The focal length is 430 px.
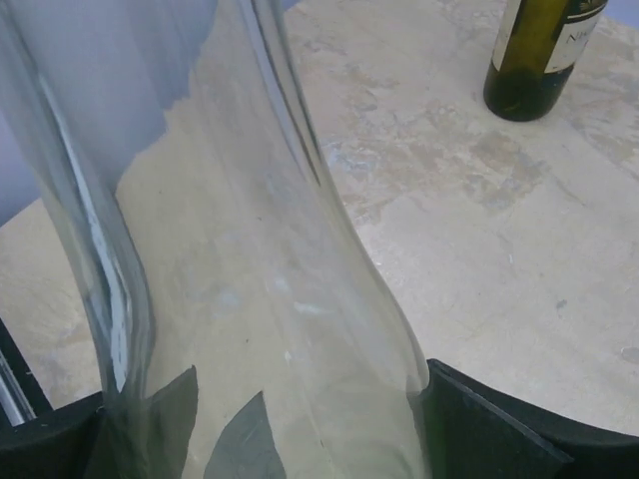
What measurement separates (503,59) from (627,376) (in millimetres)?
288

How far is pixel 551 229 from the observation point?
1.295 ft

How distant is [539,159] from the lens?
1.408 ft

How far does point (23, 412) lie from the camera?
0.372m

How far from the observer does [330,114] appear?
489 millimetres

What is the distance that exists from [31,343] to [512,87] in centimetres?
52.4

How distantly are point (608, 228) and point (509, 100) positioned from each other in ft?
0.496

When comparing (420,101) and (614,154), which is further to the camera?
(420,101)

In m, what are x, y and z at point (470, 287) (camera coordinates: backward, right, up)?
(-0.379, 0.131, -0.042)

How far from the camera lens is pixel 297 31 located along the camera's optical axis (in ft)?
1.836

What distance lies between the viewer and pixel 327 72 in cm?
51.9

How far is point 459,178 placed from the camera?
43.1 centimetres

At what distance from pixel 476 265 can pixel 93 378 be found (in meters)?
0.359

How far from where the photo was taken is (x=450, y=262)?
39.1 cm

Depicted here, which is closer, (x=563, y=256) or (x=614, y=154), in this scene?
(x=563, y=256)

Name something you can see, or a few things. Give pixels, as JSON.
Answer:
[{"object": "bottle", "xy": [254, 298]}]

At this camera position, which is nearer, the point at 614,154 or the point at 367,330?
the point at 367,330

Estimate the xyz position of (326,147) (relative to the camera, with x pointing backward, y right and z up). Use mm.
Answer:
(-467, 8, 99)
